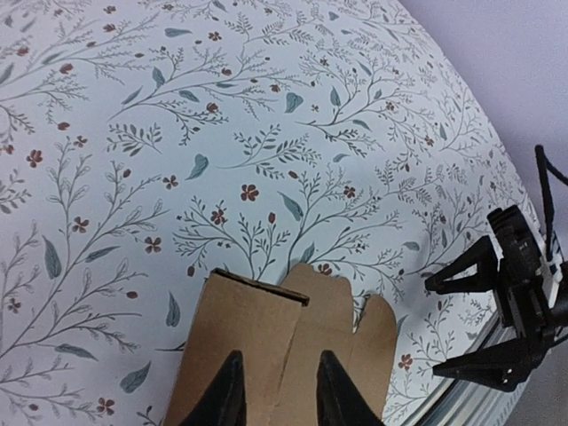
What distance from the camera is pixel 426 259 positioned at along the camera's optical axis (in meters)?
0.31

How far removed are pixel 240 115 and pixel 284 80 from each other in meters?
0.08

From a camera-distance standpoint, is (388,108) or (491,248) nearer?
(491,248)

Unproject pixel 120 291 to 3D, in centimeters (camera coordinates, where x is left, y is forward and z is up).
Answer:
(12.0, 19.9, -6.2)

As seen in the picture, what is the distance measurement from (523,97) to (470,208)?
13.00 inches

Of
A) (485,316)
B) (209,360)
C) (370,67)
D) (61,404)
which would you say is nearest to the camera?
(209,360)

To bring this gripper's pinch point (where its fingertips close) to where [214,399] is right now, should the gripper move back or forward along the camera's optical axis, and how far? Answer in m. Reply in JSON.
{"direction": "back", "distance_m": 0.027}

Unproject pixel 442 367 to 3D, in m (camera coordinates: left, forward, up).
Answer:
(-0.126, 0.192, -0.125)

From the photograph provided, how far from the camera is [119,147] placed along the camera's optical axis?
232 millimetres

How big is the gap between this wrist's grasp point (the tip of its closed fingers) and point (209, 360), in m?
0.05

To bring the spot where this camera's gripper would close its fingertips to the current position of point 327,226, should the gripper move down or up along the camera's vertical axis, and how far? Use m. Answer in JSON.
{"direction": "up", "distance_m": 0.036}

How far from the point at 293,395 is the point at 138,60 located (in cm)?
34.8

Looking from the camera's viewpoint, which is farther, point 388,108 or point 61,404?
point 388,108

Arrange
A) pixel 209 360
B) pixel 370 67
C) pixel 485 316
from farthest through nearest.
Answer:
pixel 370 67 > pixel 485 316 > pixel 209 360

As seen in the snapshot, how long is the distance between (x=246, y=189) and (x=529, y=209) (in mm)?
562

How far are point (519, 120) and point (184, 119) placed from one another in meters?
0.64

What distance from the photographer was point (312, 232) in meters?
0.27

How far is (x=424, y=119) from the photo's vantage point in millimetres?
401

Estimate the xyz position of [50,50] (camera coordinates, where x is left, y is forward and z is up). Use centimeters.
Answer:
(25.2, 23.2, 17.2)

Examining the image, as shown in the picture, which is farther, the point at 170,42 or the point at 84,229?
the point at 170,42

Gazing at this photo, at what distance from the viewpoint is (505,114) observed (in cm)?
50.4

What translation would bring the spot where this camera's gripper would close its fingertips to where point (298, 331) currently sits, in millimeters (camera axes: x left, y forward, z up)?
(-14, 143, -48)

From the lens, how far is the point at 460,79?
51.3 cm

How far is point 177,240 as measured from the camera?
22.7 cm

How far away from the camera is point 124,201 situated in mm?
221

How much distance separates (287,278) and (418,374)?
181 mm

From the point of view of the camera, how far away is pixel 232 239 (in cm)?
24.3
